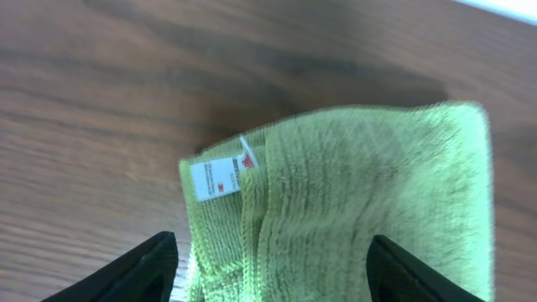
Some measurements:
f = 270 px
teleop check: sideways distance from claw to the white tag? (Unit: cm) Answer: 2.6cm to the left
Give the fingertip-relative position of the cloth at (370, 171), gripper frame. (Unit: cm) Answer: 5.1cm to the right, 0.3cm up, 4.7cm forward
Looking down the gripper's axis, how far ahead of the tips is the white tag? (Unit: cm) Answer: about 4.5cm
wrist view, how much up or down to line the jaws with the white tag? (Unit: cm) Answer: 0.3cm up
